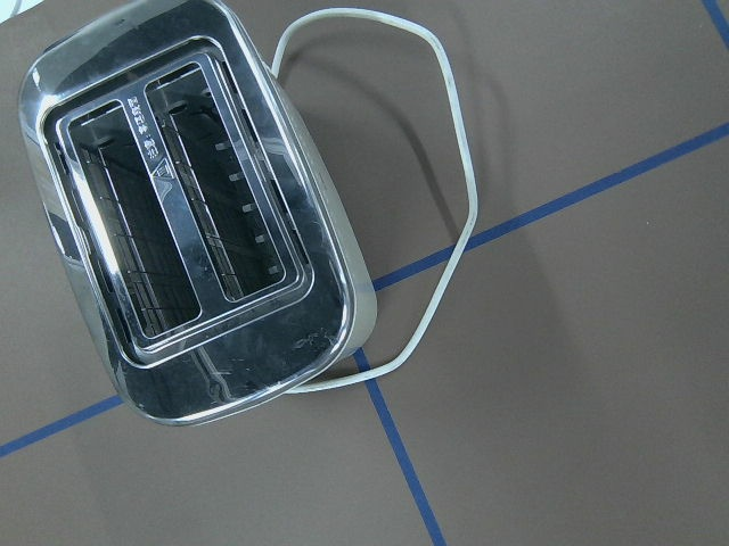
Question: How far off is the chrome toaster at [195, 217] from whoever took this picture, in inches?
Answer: Estimated at 12.1 in.

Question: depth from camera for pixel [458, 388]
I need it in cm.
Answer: 46.1 cm or so.

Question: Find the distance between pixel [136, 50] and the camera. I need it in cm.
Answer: 31.4 cm from the camera.

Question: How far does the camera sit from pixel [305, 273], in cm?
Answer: 29.7 cm, roughly.

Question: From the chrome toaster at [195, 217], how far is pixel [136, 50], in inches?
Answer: Around 4.2 in, point to point.

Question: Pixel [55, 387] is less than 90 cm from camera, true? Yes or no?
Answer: Yes.

